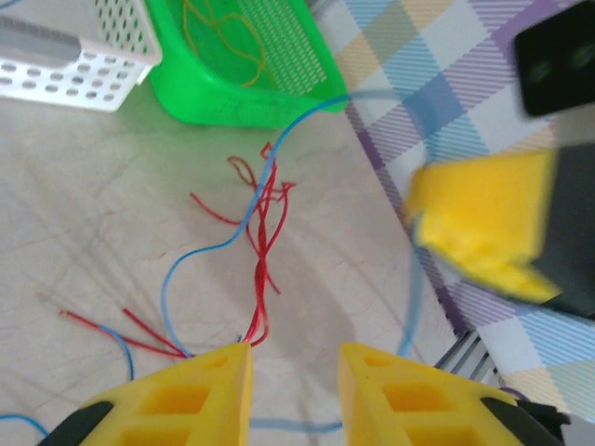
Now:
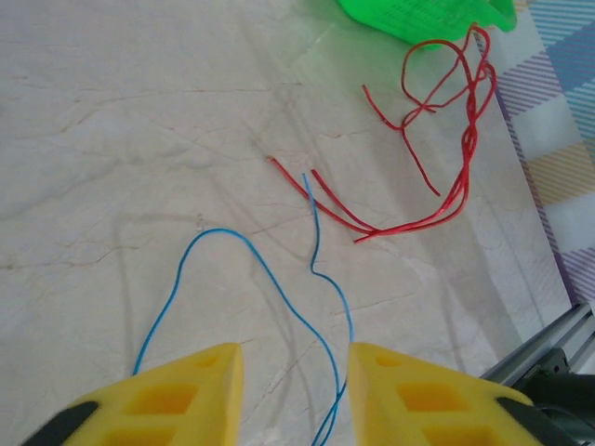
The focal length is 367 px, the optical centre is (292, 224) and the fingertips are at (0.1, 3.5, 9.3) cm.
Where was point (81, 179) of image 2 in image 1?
out of view
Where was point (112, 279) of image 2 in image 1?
out of view
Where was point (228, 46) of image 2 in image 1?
[11, 199]
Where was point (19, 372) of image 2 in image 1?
out of view
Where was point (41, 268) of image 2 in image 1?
out of view
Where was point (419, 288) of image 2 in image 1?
[268, 389]
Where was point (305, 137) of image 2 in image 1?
[116, 271]
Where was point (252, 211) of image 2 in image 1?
[41, 379]
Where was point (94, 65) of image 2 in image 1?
out of view
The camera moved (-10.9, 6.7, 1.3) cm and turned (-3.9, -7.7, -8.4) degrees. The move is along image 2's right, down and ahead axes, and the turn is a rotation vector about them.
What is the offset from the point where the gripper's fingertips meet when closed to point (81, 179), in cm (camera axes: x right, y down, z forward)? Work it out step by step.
In image 1: out of view, so can't triangulate
Depth ≈ 17.6 cm
Right of the camera = (x − centre x) × depth / focal length = (81 − 292) × 17.6 / 367 = -10.1 cm
Down from the camera = (y − centre y) × depth / focal length = (179 − 224) × 17.6 / 367 = -2.2 cm
Offset = (right, down, depth) − fingertips = (-10.1, -2.2, 17.6) − (0.1, 3.5, 9.3) = (-10.2, -5.7, 8.3) cm
Between the fingers? no
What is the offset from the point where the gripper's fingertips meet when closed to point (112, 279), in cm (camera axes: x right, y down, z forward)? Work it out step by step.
In image 1: out of view, so can't triangulate
Depth ≈ 17.2 cm
Right of the camera = (x − centre x) × depth / focal length = (112 − 292) × 17.2 / 367 = -8.4 cm
Down from the camera = (y − centre y) × depth / focal length = (279 − 224) × 17.2 / 367 = 2.6 cm
Offset = (right, down, depth) − fingertips = (-8.4, 2.6, 17.2) − (0.1, 3.5, 9.3) = (-8.5, -0.9, 7.9) cm
Between the fingers? no
